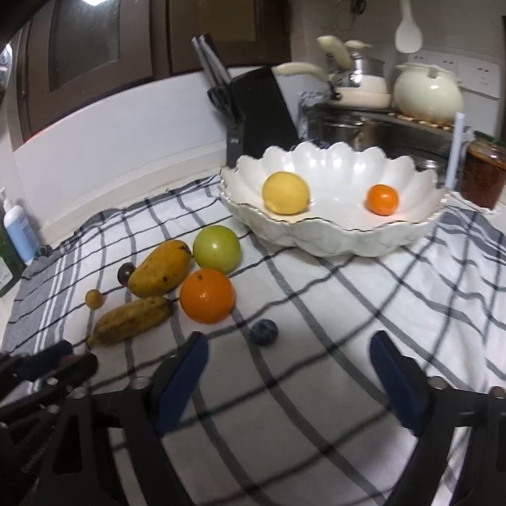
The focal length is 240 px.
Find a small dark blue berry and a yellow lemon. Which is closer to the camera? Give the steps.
Small dark blue berry: pixel (264, 332), depth ≈ 17.1 cm
Yellow lemon: pixel (286, 193), depth ≈ 27.9 cm
Comparison: 17.1 < 27.9
Closer: small dark blue berry
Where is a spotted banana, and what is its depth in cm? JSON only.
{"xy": [131, 320], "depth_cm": 17.1}
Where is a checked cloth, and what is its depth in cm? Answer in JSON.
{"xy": [421, 288], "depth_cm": 21.0}
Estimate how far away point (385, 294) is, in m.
0.21
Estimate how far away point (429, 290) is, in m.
0.21
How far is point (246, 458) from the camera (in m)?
0.11
